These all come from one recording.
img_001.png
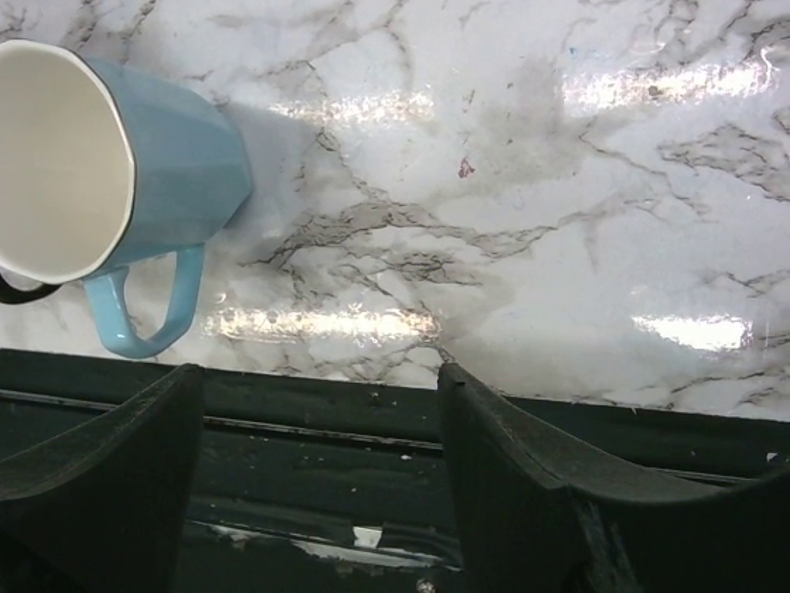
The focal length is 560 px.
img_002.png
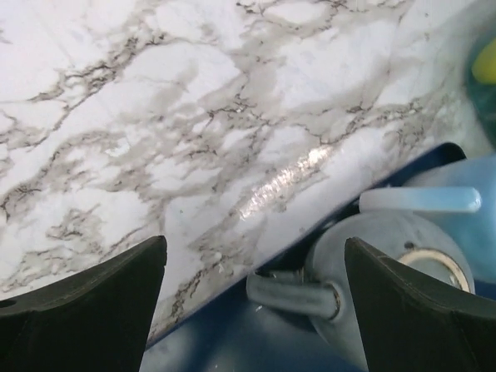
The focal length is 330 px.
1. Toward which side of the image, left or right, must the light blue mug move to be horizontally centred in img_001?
Right
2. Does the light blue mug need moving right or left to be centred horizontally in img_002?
Left
